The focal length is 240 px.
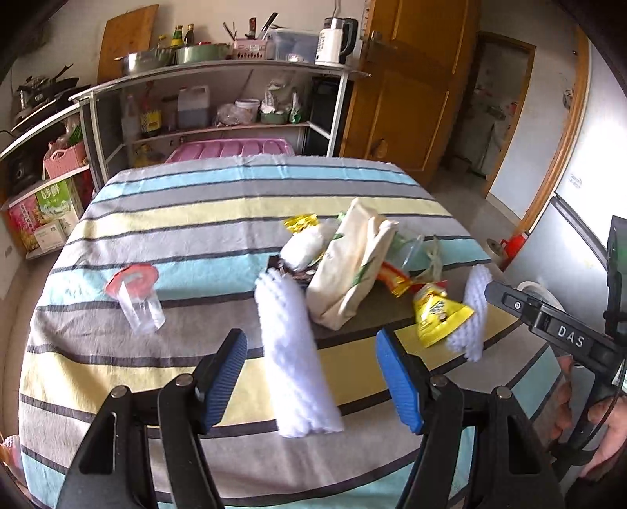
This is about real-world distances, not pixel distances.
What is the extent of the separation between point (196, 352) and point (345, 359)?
0.105 meters

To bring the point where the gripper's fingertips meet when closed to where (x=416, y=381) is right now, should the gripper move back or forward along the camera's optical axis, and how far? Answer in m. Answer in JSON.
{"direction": "back", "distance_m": 0.058}

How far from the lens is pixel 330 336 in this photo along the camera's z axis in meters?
0.174

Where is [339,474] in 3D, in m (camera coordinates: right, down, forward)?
(0.018, 0.122, 0.104)

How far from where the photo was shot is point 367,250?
5.94 inches

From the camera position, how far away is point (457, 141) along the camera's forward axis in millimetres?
2274

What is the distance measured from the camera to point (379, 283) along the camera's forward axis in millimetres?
219

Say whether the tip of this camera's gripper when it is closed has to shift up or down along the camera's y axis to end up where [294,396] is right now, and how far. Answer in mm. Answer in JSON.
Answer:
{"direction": "down", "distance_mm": 30}

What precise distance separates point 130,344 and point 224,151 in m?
0.940

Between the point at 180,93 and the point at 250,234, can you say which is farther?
the point at 180,93

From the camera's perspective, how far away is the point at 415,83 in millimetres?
900

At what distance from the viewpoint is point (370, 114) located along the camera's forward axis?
997 mm

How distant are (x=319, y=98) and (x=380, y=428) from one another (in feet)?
4.428

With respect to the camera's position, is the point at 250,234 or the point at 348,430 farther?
the point at 250,234

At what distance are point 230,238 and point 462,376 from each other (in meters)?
0.251

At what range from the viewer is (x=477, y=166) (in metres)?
2.649

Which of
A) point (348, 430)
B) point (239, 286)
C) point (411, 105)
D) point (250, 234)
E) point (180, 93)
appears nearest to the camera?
point (348, 430)

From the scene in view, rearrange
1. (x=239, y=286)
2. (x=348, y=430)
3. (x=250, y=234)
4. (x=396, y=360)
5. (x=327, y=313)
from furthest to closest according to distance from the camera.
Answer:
(x=250, y=234), (x=239, y=286), (x=327, y=313), (x=348, y=430), (x=396, y=360)

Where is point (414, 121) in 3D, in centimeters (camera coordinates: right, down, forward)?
(59.0, -84.1, 108.5)

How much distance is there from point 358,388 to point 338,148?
1220mm

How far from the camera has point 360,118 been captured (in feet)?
3.303

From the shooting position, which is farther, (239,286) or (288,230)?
(288,230)

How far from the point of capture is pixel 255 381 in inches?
5.57

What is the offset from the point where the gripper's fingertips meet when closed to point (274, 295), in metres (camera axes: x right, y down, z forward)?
(-0.022, -0.019, 0.021)

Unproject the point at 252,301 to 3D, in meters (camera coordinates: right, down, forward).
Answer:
(-0.045, 0.025, 0.186)

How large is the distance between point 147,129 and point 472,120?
3364 millimetres

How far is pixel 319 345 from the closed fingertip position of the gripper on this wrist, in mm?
43
